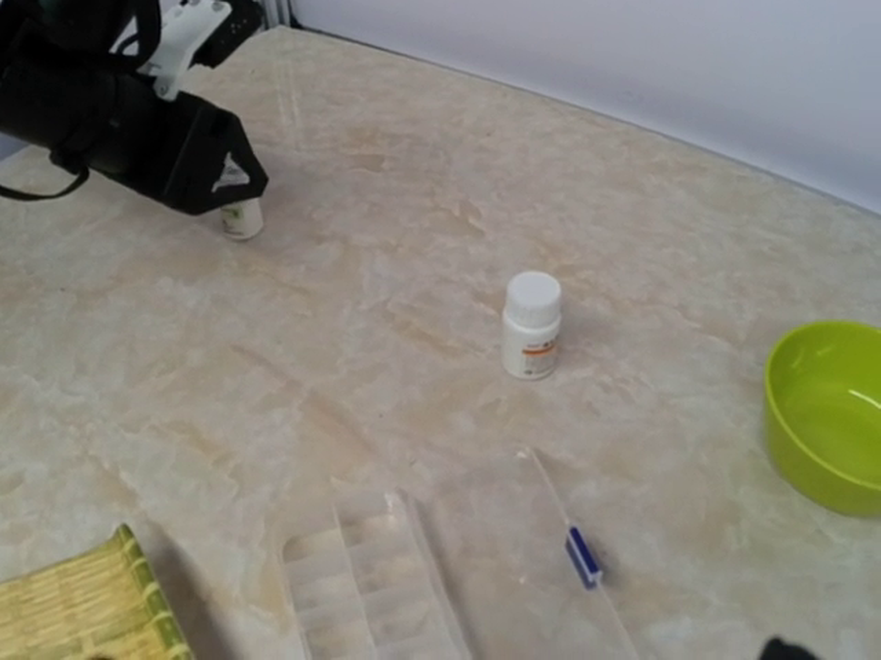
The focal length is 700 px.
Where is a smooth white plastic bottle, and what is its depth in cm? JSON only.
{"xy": [533, 303], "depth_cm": 36.7}
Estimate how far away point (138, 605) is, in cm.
27.9
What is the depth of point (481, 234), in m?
0.51
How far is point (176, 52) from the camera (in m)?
0.38
